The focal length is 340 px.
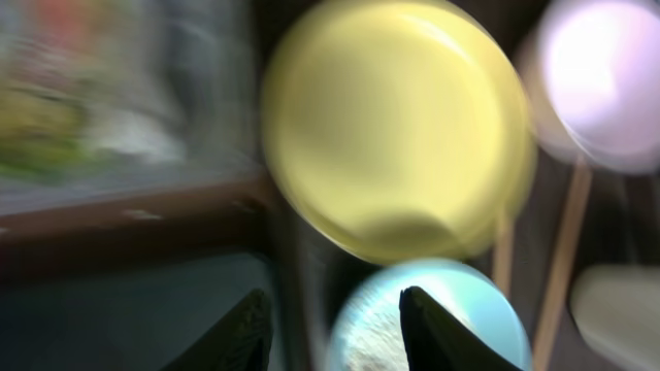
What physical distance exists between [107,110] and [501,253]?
292 millimetres

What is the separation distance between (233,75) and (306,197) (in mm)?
96

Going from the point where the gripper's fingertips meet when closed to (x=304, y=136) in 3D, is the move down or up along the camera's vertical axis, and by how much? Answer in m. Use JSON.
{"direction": "up", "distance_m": 0.068}

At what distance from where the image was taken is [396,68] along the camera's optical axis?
24.5 cm

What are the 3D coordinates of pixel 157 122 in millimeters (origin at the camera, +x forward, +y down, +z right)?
(218, -42, -115)

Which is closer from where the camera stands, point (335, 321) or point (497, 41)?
point (335, 321)

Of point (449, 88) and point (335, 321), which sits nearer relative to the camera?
point (335, 321)

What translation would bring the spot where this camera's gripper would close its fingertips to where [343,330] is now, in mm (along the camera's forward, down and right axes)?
(105, 53, 8)

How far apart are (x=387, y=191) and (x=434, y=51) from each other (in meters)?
0.111

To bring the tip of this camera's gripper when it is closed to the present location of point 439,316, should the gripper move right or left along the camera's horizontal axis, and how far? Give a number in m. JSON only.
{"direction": "right", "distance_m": 0.024}

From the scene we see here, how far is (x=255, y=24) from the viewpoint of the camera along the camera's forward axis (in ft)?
0.758

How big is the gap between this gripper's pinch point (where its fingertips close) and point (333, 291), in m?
0.141

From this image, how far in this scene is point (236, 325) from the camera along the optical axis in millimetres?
70

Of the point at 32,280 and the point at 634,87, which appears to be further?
the point at 634,87

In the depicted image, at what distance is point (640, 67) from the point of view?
0.803ft

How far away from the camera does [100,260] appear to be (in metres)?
0.210

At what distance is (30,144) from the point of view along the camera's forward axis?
0.205 m

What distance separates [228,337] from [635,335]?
10.37 inches

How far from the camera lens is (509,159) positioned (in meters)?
0.239

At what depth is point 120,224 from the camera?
0.214 m

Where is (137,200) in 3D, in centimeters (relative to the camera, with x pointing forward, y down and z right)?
(21.6, 0.9, -12.7)

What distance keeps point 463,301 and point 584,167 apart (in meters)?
0.156

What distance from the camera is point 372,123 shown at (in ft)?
0.789

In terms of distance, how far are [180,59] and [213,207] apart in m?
0.102

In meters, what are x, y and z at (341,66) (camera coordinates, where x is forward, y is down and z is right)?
(0.238, -0.085, 0.007)
